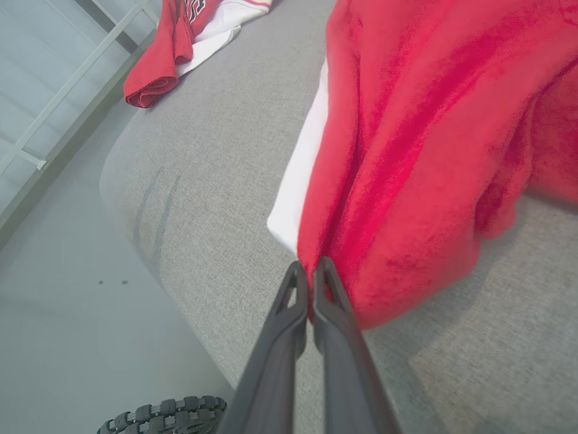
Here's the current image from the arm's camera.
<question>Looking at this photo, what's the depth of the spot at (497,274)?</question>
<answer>About 0.119 metres.</answer>
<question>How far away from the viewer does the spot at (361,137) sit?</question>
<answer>About 0.143 metres.</answer>
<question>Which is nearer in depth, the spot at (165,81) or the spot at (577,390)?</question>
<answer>The spot at (577,390).</answer>
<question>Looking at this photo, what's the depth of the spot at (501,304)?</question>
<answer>About 0.113 metres.</answer>
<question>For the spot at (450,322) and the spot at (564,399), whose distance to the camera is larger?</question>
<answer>The spot at (450,322).</answer>
